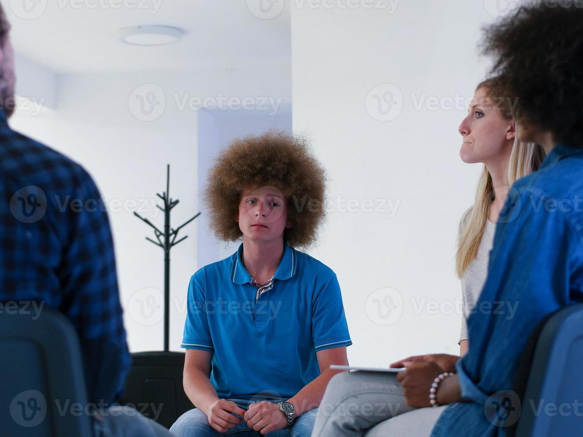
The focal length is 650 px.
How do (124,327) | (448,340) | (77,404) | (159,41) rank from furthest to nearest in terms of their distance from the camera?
1. (159,41)
2. (448,340)
3. (124,327)
4. (77,404)

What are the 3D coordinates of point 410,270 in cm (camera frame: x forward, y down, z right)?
(362, 28, 65)

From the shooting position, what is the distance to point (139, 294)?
20.6 feet

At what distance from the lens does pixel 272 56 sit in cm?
601

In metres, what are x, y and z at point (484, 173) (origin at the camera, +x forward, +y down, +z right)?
(2.21, -0.15, 0.64)

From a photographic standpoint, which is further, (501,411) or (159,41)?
(159,41)

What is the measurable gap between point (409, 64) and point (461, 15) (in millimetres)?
357

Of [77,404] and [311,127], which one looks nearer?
[77,404]

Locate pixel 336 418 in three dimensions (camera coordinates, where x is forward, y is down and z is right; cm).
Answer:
(133, 41, 9)

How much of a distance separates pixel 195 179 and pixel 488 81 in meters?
4.92

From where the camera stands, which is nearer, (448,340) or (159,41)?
(448,340)

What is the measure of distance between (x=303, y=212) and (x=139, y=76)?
4.27m

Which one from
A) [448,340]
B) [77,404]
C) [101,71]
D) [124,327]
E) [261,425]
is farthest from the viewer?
[101,71]

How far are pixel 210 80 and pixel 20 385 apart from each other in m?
5.58

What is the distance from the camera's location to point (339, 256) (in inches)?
147

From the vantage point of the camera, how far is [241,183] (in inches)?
99.7

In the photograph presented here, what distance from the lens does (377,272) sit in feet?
12.1

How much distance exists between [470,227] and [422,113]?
5.01 feet

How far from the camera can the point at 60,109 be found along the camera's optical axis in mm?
6441

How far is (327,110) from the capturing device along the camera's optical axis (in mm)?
3752

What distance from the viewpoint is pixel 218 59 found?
19.8ft

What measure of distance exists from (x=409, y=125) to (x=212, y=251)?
336cm

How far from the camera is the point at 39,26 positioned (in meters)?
4.87
